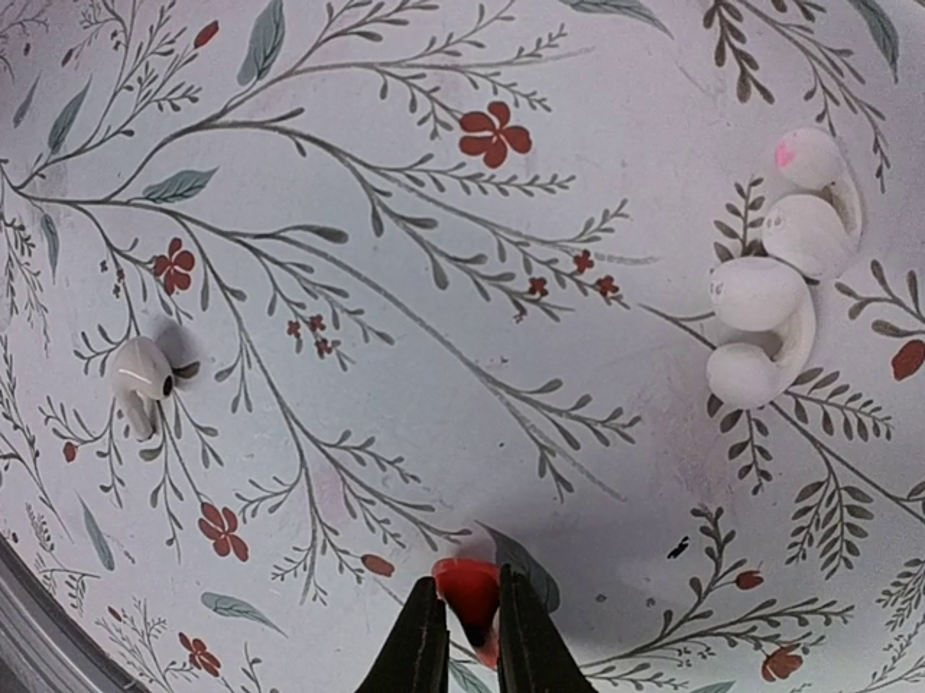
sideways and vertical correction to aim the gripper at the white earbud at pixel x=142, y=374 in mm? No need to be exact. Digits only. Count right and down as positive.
-82, -35
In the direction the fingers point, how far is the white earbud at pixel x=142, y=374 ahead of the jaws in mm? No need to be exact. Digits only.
31
